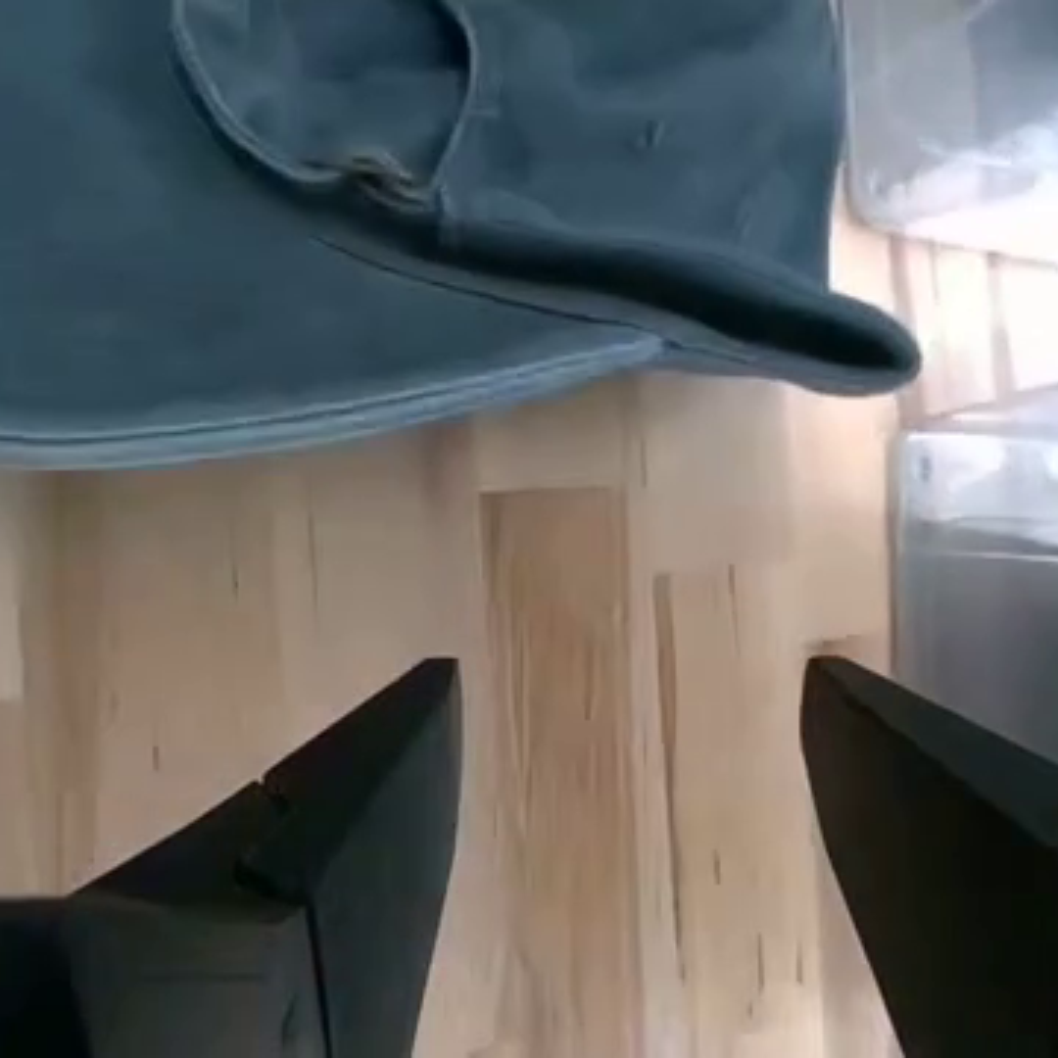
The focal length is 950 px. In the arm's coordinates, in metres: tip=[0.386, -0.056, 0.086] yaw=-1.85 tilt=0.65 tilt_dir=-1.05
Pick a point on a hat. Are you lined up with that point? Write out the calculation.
Hat: at (280, 207)
Spot straight below the gripper: (395, 661)
Gap right in the image ≈ -0.030 m
Gap up in the image ≈ 0.079 m
Image right, in the arm's axes = (cos(yaw), sin(yaw)) = (cos(-1.85), sin(-1.85)) = (-0.276, -0.961)
Image up, in the arm's axes = (-sin(yaw), cos(yaw)) = (0.961, -0.276)
Move = gap right × image right + gap up × image up = -0.030 × (-0.276, -0.961) + 0.079 × (0.961, -0.276) = (0.084, 0.007) m
New position = tip + move = (0.386, -0.056) + (0.084, 0.007) = (0.470, -0.049) m
Length of the move = √(0.084² + 0.007²) = 0.084 m
Lined up (within 0.02 m)? 0.084 ≥ 0.02, so no
